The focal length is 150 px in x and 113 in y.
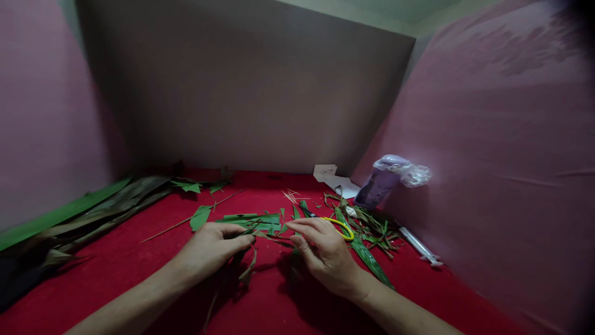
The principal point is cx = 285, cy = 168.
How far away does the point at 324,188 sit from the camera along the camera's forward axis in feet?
1.755

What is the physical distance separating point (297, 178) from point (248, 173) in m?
0.202

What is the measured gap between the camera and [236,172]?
1.843 ft

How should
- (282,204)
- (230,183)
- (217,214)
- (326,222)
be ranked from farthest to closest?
(230,183), (282,204), (217,214), (326,222)

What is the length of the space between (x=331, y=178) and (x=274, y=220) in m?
0.372

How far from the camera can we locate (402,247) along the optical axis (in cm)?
33.7

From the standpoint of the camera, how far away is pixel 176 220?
12.70 inches

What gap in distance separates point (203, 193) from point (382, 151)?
59.5 cm

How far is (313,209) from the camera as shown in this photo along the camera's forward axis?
428mm

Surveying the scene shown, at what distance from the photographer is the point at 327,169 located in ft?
2.158

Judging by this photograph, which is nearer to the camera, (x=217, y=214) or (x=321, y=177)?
(x=217, y=214)

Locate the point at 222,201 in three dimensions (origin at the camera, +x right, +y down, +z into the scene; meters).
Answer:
(-0.176, 0.122, 0.405)

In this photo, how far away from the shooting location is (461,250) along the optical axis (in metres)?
0.292

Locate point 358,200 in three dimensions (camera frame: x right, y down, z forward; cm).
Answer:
(22.8, 13.4, 45.4)

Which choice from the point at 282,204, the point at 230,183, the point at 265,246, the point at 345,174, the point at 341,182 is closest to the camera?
the point at 265,246

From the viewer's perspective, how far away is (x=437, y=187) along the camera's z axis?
0.335m

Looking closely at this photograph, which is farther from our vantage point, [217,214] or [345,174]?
[345,174]

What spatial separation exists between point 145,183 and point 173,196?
0.279 ft

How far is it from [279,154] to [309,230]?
0.491 m

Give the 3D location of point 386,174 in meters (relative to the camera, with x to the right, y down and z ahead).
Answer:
(0.261, 0.021, 0.379)

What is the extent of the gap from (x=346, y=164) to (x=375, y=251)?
0.435 meters

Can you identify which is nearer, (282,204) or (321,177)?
(282,204)

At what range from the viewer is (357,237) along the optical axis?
341 mm
